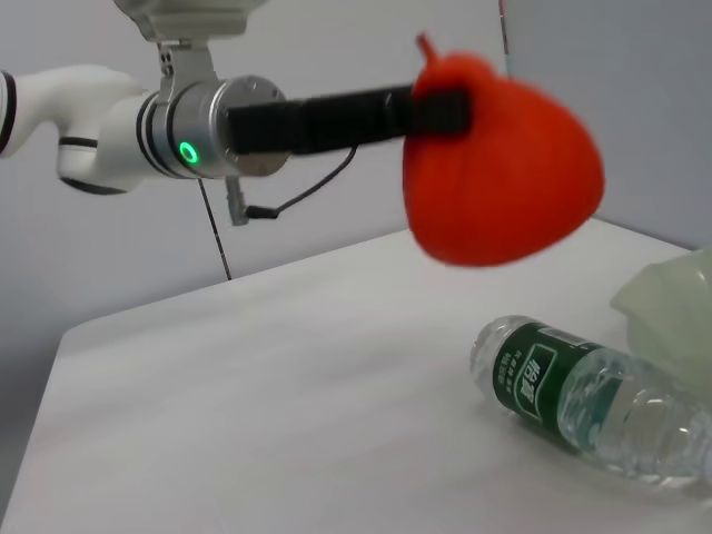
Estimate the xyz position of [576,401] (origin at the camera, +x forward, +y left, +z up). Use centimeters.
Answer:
(35.5, -11.2, -6.9)

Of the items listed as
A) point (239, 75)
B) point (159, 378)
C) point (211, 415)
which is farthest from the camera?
point (239, 75)

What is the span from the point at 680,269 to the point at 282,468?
0.308m

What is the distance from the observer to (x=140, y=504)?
0.435 metres

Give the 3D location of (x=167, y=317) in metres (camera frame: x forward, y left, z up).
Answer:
(0.742, 0.215, -0.054)

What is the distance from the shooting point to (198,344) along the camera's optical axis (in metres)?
0.660

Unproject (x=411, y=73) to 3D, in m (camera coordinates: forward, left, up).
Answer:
(0.833, -0.059, 0.240)

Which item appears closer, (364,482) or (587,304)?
(364,482)

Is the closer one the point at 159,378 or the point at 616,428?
the point at 616,428

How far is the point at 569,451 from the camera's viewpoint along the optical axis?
401 mm

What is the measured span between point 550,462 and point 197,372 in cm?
32.9

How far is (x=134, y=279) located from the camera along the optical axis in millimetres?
811

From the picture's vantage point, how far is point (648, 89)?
63.4 cm

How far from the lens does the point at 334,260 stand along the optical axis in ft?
2.673

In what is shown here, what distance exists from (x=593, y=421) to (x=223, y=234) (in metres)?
0.580

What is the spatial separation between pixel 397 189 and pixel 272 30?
246 millimetres

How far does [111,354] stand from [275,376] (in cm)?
21.2

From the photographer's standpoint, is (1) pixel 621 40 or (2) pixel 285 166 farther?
(2) pixel 285 166

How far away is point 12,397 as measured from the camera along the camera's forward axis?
0.814m

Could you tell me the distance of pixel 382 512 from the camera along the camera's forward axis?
0.383 metres

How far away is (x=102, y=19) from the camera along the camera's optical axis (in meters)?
0.727

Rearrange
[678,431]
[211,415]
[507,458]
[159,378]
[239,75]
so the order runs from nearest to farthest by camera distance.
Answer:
[678,431] < [507,458] < [211,415] < [159,378] < [239,75]

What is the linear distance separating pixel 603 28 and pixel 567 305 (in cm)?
28.7
